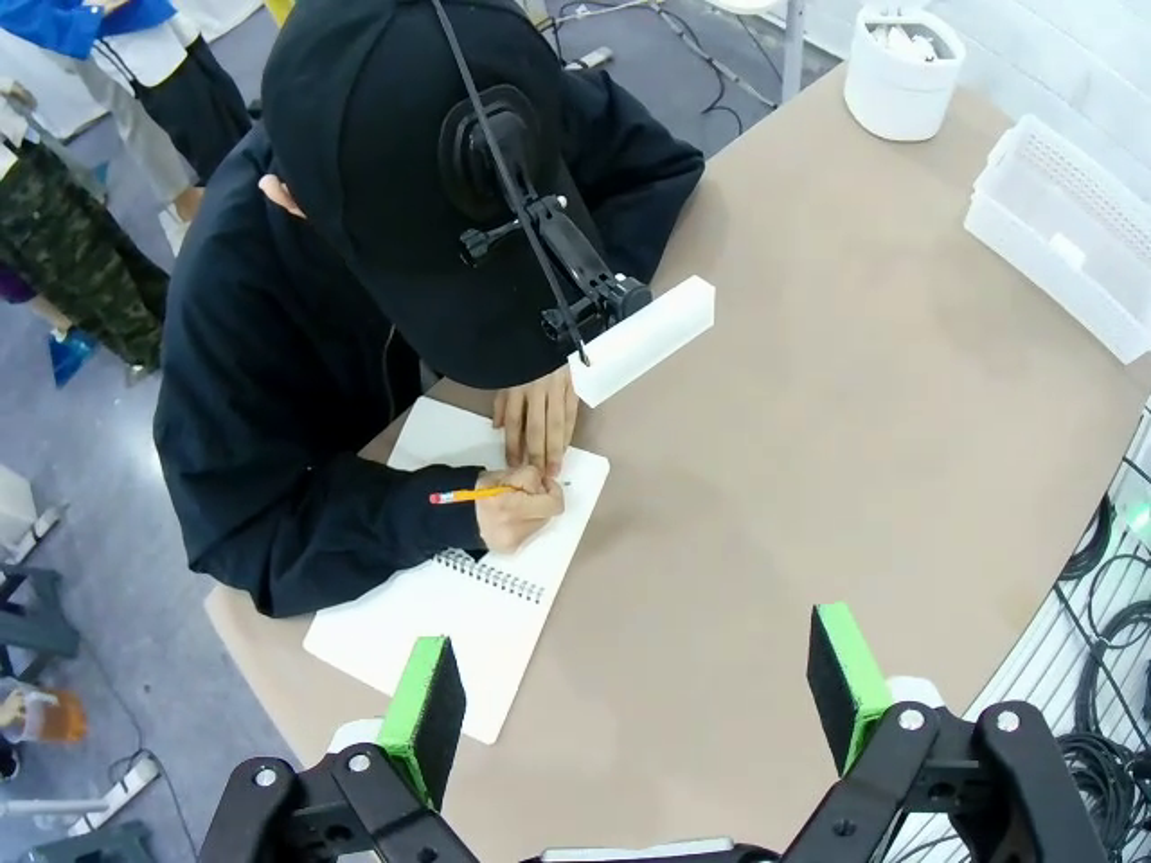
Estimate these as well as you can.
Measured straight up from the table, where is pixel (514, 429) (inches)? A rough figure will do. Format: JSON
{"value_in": 1}
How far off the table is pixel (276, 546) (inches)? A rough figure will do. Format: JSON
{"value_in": 3}
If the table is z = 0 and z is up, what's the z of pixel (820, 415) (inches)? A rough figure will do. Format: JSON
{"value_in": 0}
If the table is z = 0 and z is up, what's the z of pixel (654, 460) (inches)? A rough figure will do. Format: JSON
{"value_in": 0}
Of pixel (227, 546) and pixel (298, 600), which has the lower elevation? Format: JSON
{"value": "pixel (298, 600)"}
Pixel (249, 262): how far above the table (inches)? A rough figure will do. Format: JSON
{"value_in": 8}
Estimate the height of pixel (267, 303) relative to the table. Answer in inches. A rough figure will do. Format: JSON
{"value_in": 7}
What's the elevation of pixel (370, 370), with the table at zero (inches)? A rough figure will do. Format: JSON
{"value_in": 2}
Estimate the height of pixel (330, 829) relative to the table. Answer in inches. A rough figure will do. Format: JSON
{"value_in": 19}
